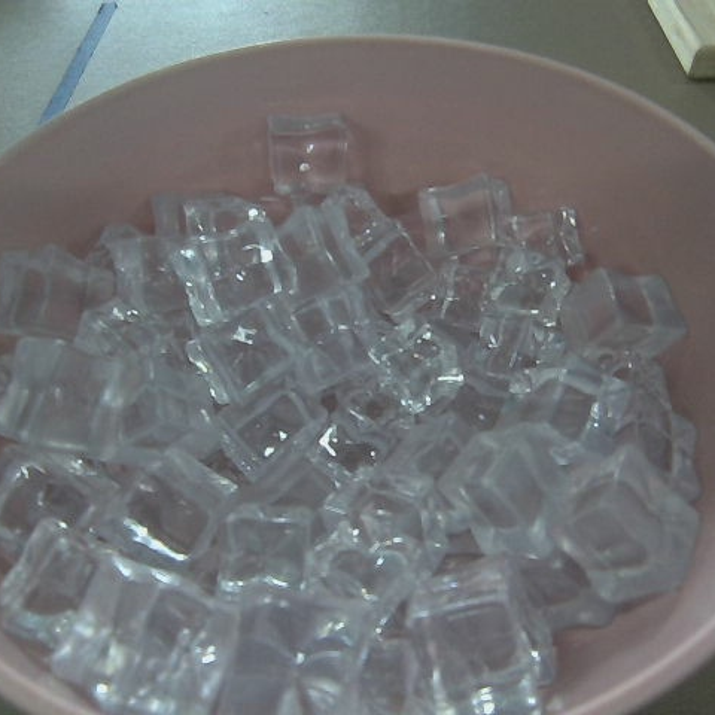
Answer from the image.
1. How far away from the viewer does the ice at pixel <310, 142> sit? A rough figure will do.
0.22 meters
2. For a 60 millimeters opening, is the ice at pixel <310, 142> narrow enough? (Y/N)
Y
